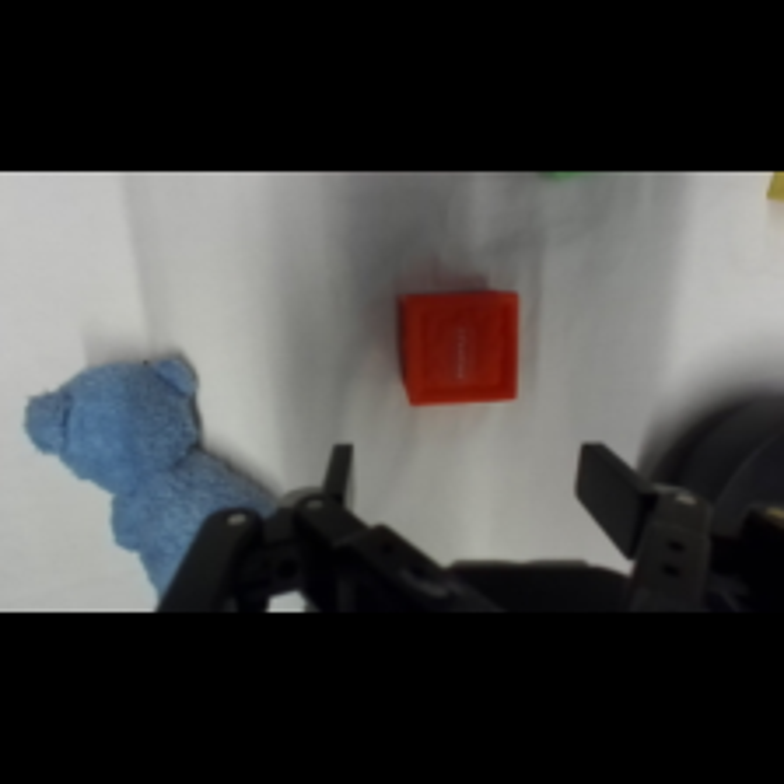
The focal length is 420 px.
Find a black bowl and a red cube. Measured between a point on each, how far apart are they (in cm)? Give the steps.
Black bowl: pixel (736, 442), depth ≈ 22.9 cm
Red cube: pixel (460, 344), depth ≈ 20.8 cm
Offset across the image ≈ 16.1 cm
Depth offset = 22.9 − 20.8 = 2.1 cm
Straight-line distance = √(offset across the image² + depth offset²) = √(16.1² + 2.1²) = 16.2 cm
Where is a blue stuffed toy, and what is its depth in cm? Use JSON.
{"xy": [148, 442], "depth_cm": 22.6}
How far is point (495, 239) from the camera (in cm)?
24.6
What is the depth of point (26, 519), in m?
0.28
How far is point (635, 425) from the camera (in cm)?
27.7
